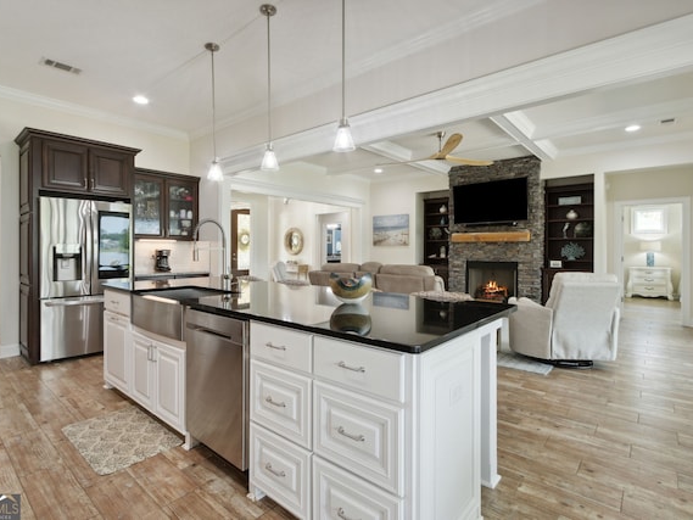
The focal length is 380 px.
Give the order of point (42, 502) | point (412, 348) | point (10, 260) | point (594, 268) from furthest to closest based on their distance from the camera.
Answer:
point (594, 268)
point (10, 260)
point (42, 502)
point (412, 348)

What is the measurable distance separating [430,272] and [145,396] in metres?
3.71

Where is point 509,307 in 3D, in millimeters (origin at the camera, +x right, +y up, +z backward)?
(828, -242, -1956)

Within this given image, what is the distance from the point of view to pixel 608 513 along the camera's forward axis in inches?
72.6

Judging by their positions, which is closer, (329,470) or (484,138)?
(329,470)

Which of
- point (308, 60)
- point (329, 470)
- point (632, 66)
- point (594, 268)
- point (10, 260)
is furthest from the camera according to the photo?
point (594, 268)

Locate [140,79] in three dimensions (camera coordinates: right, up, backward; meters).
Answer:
(-2.19, 1.91, -3.92)

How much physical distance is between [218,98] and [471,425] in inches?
169

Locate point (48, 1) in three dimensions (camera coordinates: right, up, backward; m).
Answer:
(-2.16, 1.87, -2.65)

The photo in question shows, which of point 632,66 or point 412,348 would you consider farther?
point 632,66

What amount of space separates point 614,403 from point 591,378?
65cm

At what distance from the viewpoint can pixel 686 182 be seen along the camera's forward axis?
6353 millimetres

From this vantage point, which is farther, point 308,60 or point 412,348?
point 308,60

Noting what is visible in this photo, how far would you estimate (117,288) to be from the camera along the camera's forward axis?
2.96m

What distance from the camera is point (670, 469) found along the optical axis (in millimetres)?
2220

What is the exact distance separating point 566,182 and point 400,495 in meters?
7.40

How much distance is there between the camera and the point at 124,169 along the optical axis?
4.56 metres

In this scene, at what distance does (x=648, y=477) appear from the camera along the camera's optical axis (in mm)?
2139

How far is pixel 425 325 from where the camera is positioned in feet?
5.10

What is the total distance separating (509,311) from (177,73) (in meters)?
3.83

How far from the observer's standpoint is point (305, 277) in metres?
10.1

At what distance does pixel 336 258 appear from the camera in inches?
388

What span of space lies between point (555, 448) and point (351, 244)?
23.2ft
